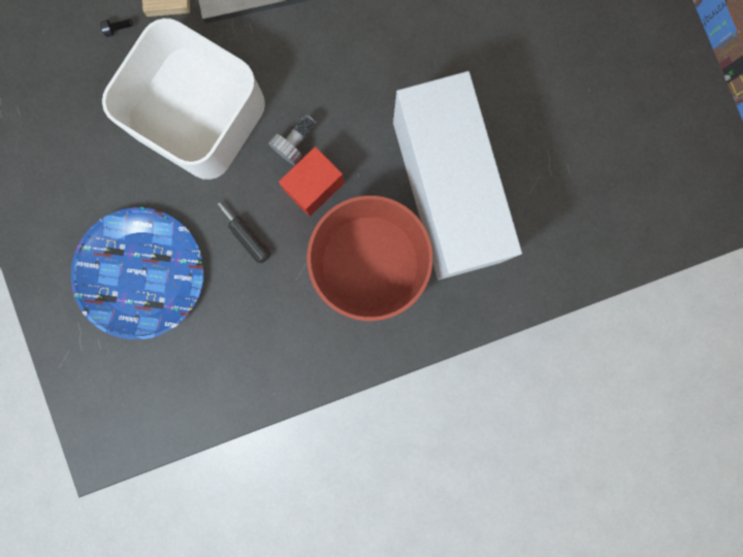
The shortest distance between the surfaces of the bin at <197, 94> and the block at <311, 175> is 0.089 meters.
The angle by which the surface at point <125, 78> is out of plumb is 0°.
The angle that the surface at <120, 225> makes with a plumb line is 66°.
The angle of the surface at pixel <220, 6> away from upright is 90°.
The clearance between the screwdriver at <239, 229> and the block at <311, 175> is 0.071 meters.
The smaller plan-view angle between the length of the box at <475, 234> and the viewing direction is 16°.
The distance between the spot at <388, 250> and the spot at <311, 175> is 0.155 meters.
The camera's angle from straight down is 3°.
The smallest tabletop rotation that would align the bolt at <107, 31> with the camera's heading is 75°.
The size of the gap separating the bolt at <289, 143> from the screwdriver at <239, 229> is 0.106 meters.
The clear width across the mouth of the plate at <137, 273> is 0.178 meters.
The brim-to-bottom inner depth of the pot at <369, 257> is 0.095 meters.
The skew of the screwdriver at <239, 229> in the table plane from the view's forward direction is 41°.
